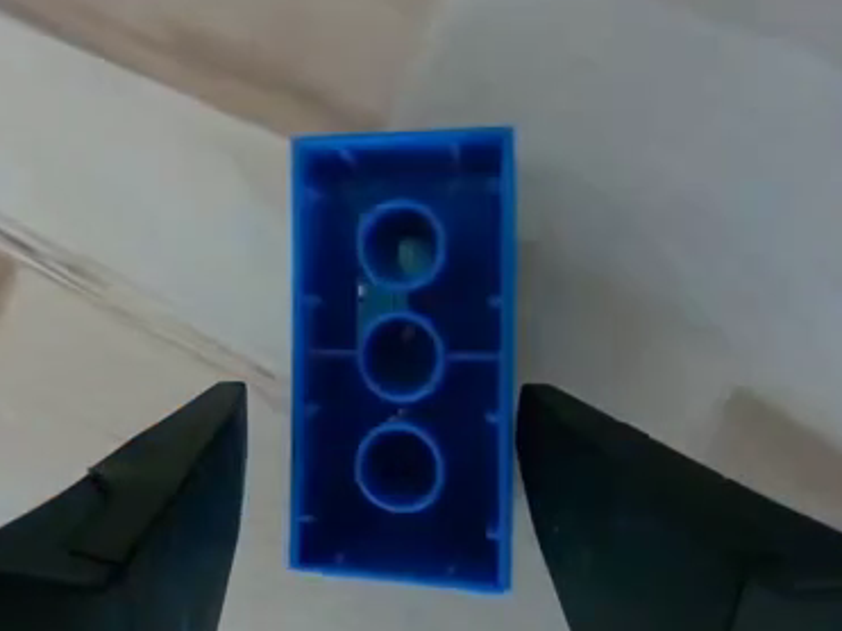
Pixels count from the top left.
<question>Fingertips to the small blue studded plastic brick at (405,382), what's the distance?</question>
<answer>1.3 centimeters from the fingertips.</answer>
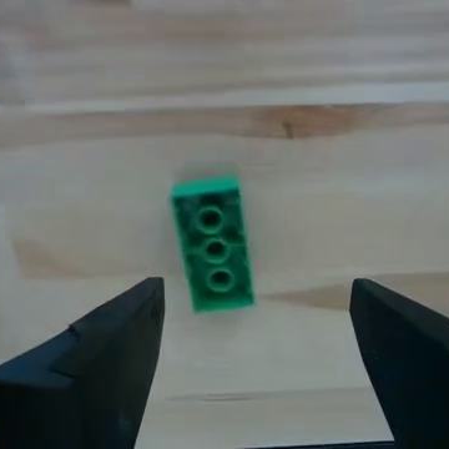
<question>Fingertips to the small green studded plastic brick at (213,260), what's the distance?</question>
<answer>9.5 centimeters from the fingertips.</answer>
